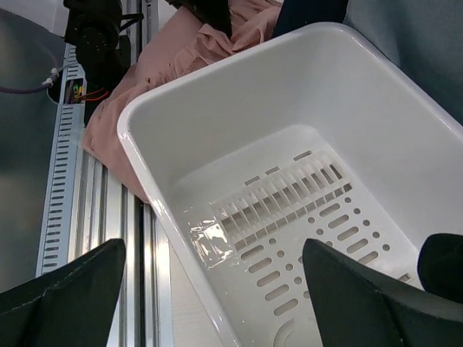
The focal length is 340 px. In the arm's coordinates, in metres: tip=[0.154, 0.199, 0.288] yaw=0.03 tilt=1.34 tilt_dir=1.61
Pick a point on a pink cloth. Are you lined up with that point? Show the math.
Pink cloth: pixel (187, 45)
Spot straight below the gripper: (217, 299)
Gap right in the picture: about -0.039 m
Gap up in the picture: about 0.337 m
Picture right, in the arm's axes = (cos(yaw), sin(yaw)) = (cos(0.03), sin(0.03)) = (1.000, 0.030)
Picture up, in the arm's axes = (-sin(yaw), cos(yaw)) = (-0.030, 1.000)
Move = gap right * picture right + gap up * picture up = -0.039 * (1.000, 0.030) + 0.337 * (-0.030, 1.000) = (-0.049, 0.336) m
Target = tip + move = (0.154, 0.199) + (-0.049, 0.336) = (0.105, 0.535) m
Distance to move = sqrt((-0.049)^2 + 0.336^2) = 0.340 m
Lined up (within 0.02 m)? 0.340 >= 0.02, so no
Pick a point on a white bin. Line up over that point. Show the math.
White bin: pixel (303, 138)
Spot straight below the gripper: (217, 299)
Gap right in the picture: about 0.120 m
Gap up in the picture: about 0.250 m
Picture right, in the arm's axes = (cos(yaw), sin(yaw)) = (cos(0.03), sin(0.03)) = (1.000, 0.030)
Picture up, in the arm's axes = (-sin(yaw), cos(yaw)) = (-0.030, 1.000)
Move = gap right * picture right + gap up * picture up = 0.120 * (1.000, 0.030) + 0.250 * (-0.030, 1.000) = (0.112, 0.254) m
Target = tip + move = (0.154, 0.199) + (0.112, 0.254) = (0.266, 0.453) m
Distance to move = sqrt(0.112^2 + 0.254^2) = 0.278 m
Lined up to begin with (within 0.02 m)? 0.278 >= 0.02, so no
